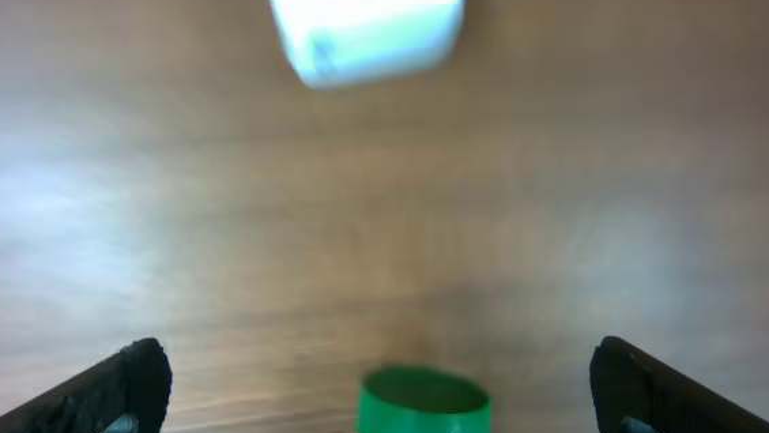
how far the white scanner at [360, 15] from gripper fingers
I estimate 6.3 inches.
